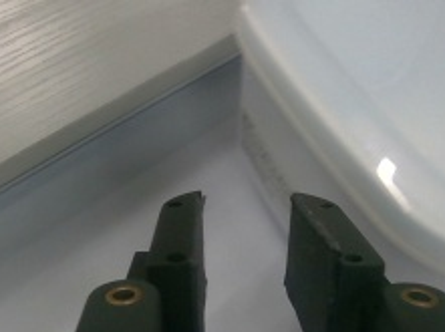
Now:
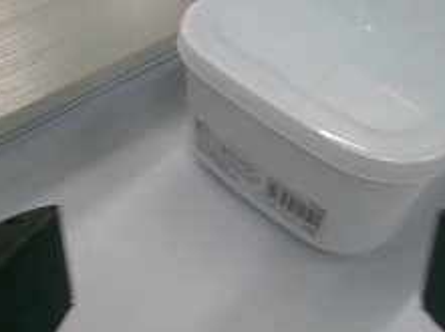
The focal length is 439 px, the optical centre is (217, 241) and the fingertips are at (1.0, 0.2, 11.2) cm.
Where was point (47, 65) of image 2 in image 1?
[69, 80]
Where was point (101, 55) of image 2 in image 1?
[138, 65]
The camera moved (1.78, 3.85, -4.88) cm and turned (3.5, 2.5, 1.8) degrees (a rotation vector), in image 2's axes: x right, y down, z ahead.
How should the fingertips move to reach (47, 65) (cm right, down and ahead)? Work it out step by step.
In image 1: (69, 80)
Lens distortion: small
Corrected for the turn = (69, 80) rotated by (-3.5, -2.5, -1.8) degrees = (46, 112)
Parallax in y = 112 - 65 = 47 px
Pixels from centre = 112 - 241 = -129 px
Depth = (focal length * move down - pixels from centre * move ahead) / parallax = (439 * 3.85 - (-129) * (-4.88)) / 47 = (1690.15 - 629.52) / 47 = 1060.63 / 47 = 22.6 cm
Right of the camera = (x - centre x) * depth / focal length = (47 - 217) * 22.6 / 439 = -8.8 cm
Down from the camera = (y - centre y) * depth / focal length = (65 - 241) * 22.6 / 439 = -9.1 cm
Offset = (right, down, depth) - fingertips = (-8.8, -9.1, 22.6) - (1.0, 0.2, 11.2) = (-9.8, -9.3, 11.4) cm
Is that point where the fingertips would close? no
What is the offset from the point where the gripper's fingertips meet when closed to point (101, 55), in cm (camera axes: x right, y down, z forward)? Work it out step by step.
In image 1: (138, 65)
Lens distortion: small
Corrected for the turn = (138, 65) rotated by (-3.5, -2.5, -1.8) degrees = (115, 97)
Parallax in y = 97 - 55 = 42 px
Pixels from centre = 97 - 241 = -144 px
Depth = (focal length * move down - pixels from centre * move ahead) / parallax = (439 * 3.85 - (-144) * (-4.88)) / 42 = (1690.15 - 702.72) / 42 = 987.43 / 42 = 23.5 cm
Right of the camera: about -6.3 cm
Down from the camera: about -10.1 cm
Offset = (right, down, depth) - fingertips = (-6.3, -10.1, 23.5) - (1.0, 0.2, 11.2) = (-7.3, -10.3, 12.3) cm
Is that point where the fingertips would close? no
